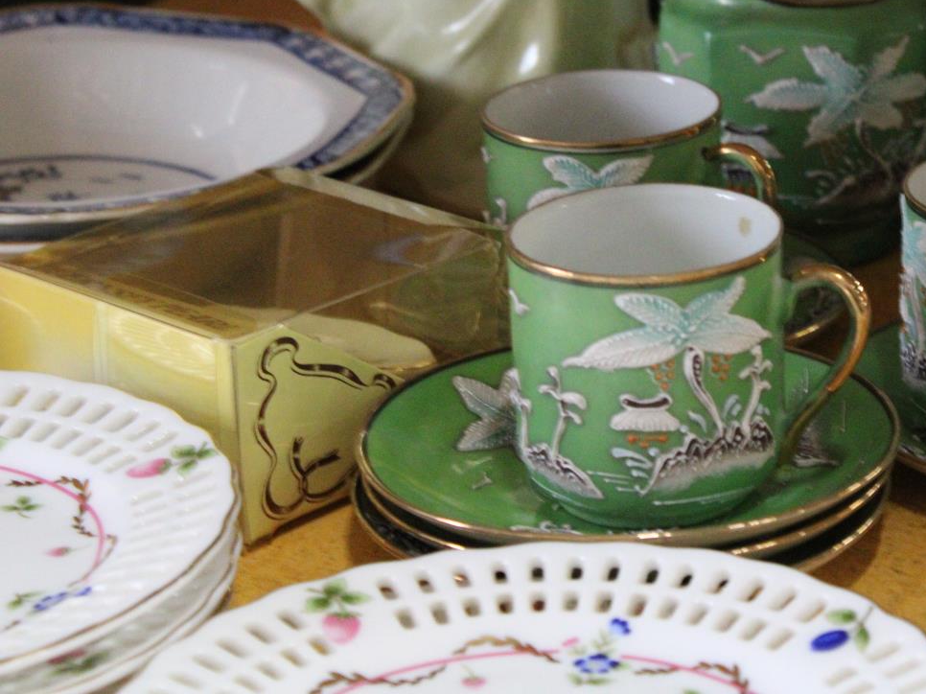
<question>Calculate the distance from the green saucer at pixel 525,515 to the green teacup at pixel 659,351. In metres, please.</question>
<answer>0.051 meters.</answer>
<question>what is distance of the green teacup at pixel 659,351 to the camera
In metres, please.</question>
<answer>0.519 meters.</answer>
